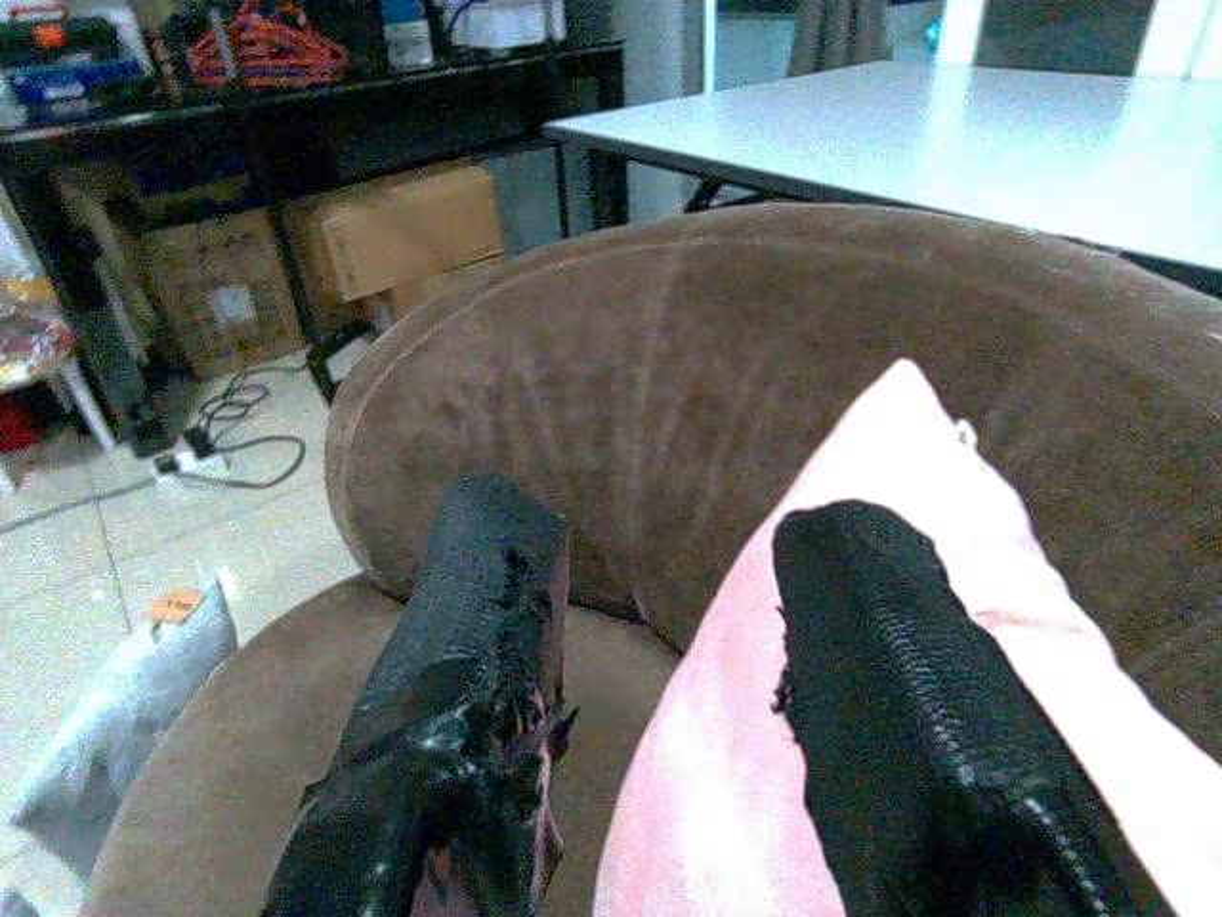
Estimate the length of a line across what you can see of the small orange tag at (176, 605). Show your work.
Physical size ≈ 4.6 cm
Endpoints: (151, 605), (199, 605)
Apparent size = 199 - 151 = 48 px
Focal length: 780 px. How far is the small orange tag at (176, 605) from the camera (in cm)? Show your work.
Distance from the camera = focal length · physical size / apparent size = 780 · 4.6 / 48 = 74.7 cm
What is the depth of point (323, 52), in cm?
140.8
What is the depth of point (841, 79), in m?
1.093
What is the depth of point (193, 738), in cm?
61.6
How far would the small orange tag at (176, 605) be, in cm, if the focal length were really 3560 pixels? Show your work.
Distance from the camera = focal length · physical size / apparent size = 3560 · 4.6 / 48 = 341.2 cm
